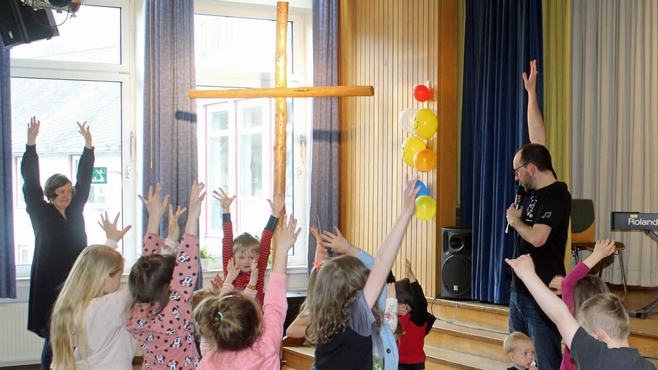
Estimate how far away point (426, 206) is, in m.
5.621
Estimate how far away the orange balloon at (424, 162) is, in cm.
605.1
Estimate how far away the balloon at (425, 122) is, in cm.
604.3
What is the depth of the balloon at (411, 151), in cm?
618.0
